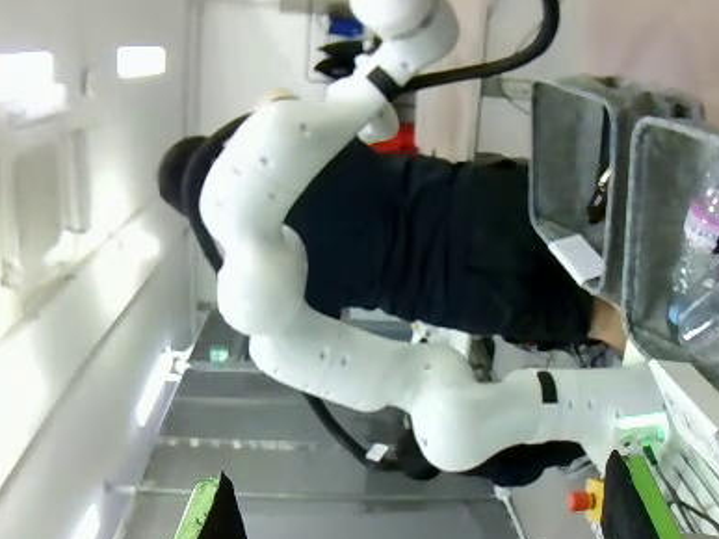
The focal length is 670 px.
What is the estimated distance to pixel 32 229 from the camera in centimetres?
277.5

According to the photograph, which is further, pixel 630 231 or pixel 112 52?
pixel 112 52

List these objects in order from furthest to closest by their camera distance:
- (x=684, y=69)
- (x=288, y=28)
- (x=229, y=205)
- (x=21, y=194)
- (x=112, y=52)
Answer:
1. (x=288, y=28)
2. (x=112, y=52)
3. (x=21, y=194)
4. (x=229, y=205)
5. (x=684, y=69)

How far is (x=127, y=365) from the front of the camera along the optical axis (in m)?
4.01

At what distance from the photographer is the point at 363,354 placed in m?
0.95

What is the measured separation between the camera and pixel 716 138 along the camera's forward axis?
0.46 metres

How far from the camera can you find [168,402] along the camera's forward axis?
458.4 centimetres

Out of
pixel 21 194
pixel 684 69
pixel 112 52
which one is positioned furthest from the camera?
pixel 112 52

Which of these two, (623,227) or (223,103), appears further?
(223,103)

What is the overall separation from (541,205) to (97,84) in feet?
10.38

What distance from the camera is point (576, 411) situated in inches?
38.03

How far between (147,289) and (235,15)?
2642 mm

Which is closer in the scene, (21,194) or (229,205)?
(229,205)

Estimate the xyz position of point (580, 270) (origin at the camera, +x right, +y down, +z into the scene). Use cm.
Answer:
(27.1, -0.1, 80.5)

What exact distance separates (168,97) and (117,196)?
4.203ft

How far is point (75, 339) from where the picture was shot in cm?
321.4

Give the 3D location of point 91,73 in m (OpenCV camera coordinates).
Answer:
(-1.445, -1.073, 3.378)

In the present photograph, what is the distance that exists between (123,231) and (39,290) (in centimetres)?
111.4

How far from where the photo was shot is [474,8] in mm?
2027

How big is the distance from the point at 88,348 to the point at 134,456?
3.258ft

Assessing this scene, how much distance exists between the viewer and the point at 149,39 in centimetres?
431.7

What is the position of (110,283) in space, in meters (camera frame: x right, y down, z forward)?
(-1.427, 0.063, 3.714)

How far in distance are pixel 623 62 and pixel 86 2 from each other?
317.4 centimetres
